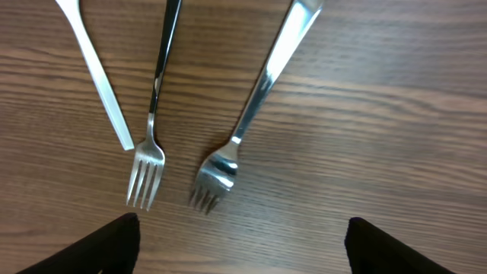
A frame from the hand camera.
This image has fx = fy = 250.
What is the silver handle at (283, 44)'s position relative to the fingertips, in the tool frame?

It needs 27 mm right, 56 mm up and 105 mm forward.

How far forward until the jaws are level with the thin metal utensil at (217, 173)?

86 mm in the pointing direction.

Is the closest approach of the TCP's axis to the thin metal utensil at (217, 173) within 20 mm?

no

